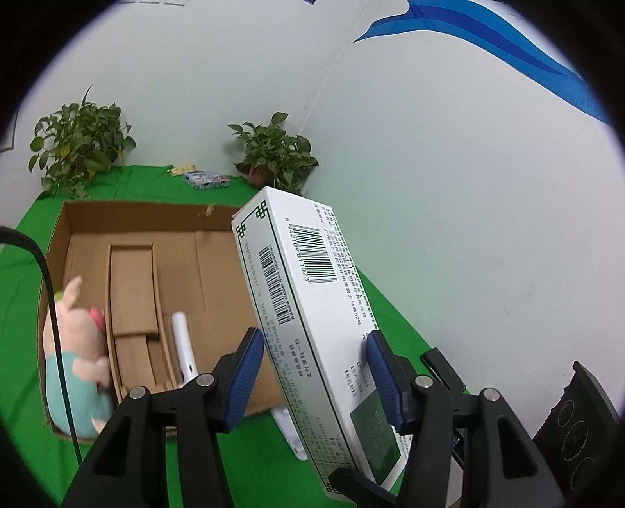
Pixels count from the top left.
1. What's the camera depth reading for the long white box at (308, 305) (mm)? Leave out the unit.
107
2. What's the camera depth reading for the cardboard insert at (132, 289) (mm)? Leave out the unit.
271
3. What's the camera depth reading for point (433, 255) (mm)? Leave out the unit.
661
